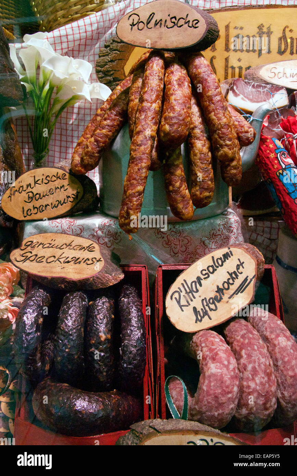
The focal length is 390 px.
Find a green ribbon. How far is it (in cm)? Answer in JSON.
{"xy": [171, 401], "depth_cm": 50.2}
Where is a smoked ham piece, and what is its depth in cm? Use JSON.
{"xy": [255, 96], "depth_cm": 72.0}
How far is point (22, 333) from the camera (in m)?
0.490
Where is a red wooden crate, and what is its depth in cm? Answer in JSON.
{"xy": [108, 439], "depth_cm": 46.1}
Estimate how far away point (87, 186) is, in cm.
66.8
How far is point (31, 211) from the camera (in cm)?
65.3
